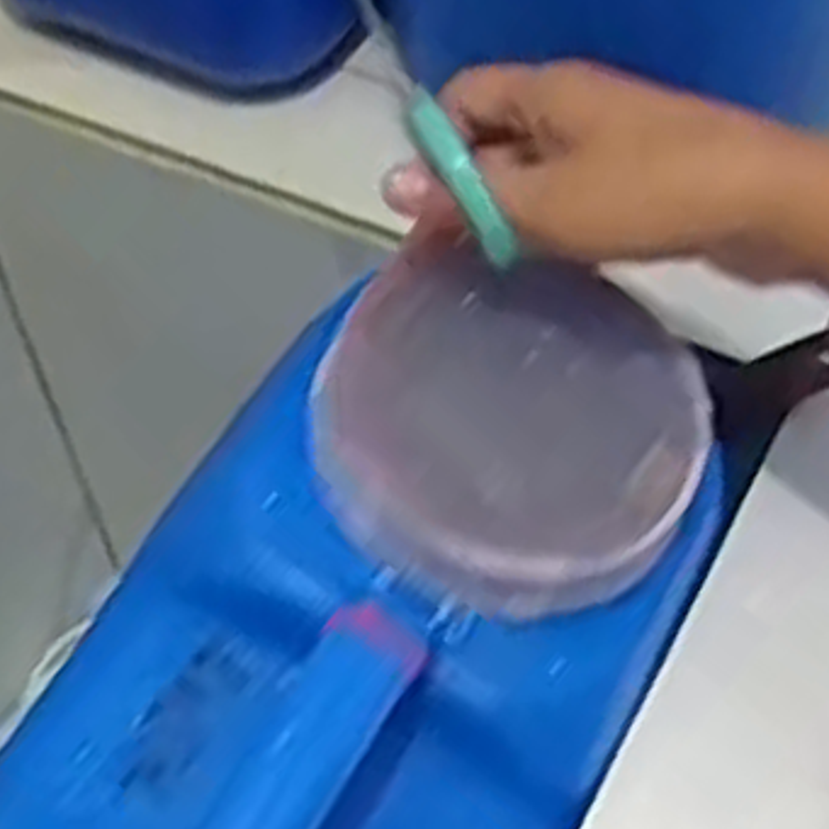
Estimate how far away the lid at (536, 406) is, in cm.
50.2
